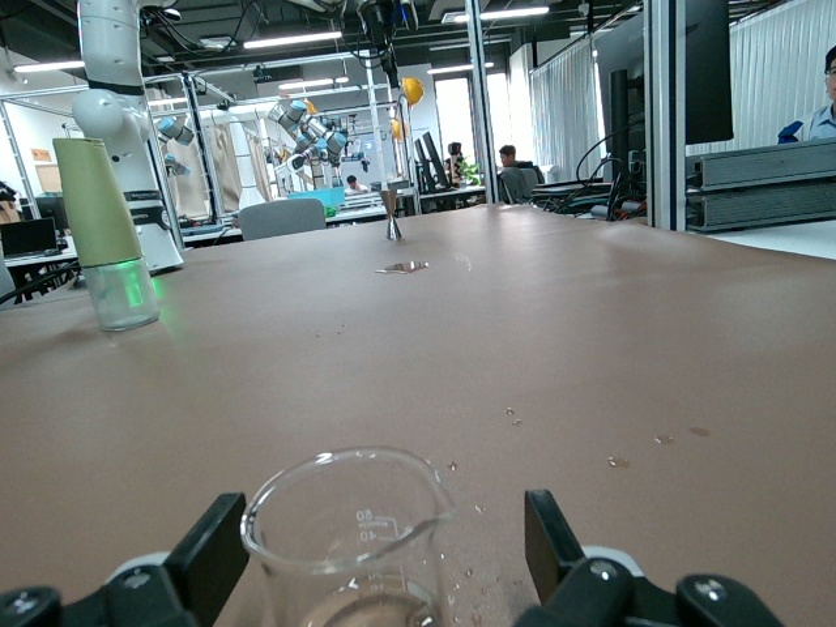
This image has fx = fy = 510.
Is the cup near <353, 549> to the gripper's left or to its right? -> left
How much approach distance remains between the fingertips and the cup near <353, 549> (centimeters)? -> Around 0.7 cm forward.
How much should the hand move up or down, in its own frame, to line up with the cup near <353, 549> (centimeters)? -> Looks like 2.2 cm down.
